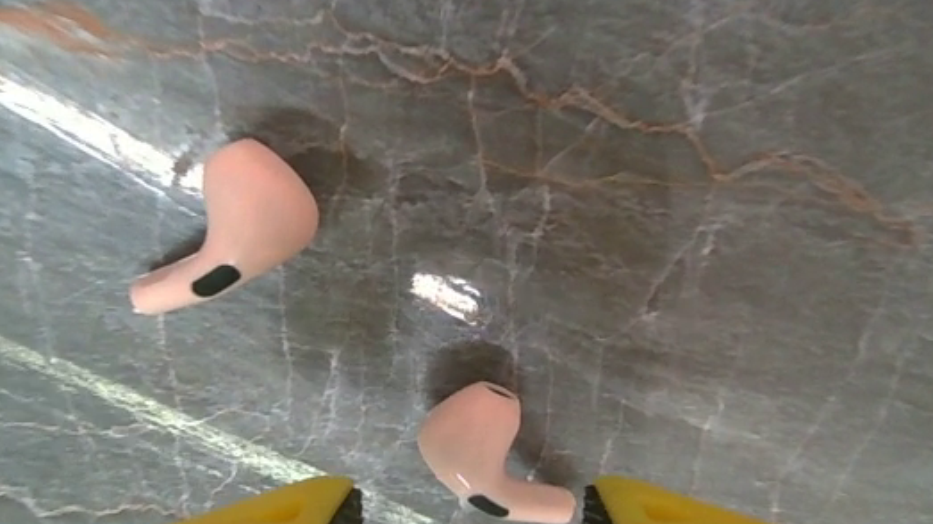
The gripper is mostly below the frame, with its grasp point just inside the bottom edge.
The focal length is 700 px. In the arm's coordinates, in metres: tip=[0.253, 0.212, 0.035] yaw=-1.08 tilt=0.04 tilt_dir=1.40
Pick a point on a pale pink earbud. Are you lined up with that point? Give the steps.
Pale pink earbud: at (470, 430)
Where the gripper would land: (475, 454)
Offset right in the image ≈ -0.001 m
Offset up in the image ≈ 0.002 m
Image right, in the arm's axes = (cos(yaw), sin(yaw)) = (cos(-1.08), sin(-1.08)) = (0.471, -0.882)
Image up, in the arm's axes = (-sin(yaw), cos(yaw)) = (0.882, 0.471)
Move = offset right × image right + offset up × image up = -0.001 × (0.471, -0.882) + 0.002 × (0.882, 0.471) = (0.001, 0.002) m
New position = tip + move = (0.253, 0.212) + (0.001, 0.002) = (0.254, 0.214) m
Distance to move = √(0.001² + 0.002²) = 0.002 m
Lined up (within 0.02 m)? 0.002 < 0.02, so yes
